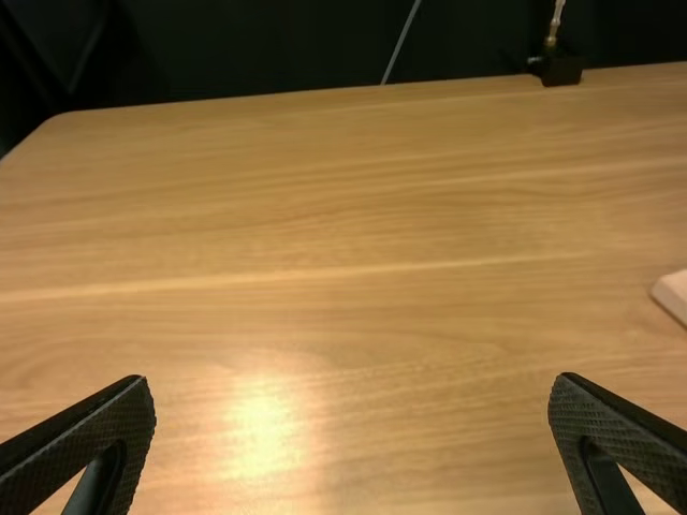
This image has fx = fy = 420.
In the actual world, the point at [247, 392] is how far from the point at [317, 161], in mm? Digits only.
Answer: 259
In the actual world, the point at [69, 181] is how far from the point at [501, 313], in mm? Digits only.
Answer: 443
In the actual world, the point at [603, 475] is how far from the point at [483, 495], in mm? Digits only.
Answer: 154
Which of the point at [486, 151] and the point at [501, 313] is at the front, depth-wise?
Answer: point at [501, 313]
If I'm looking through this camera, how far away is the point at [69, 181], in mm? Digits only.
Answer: 439
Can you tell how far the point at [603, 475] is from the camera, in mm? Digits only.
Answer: 66
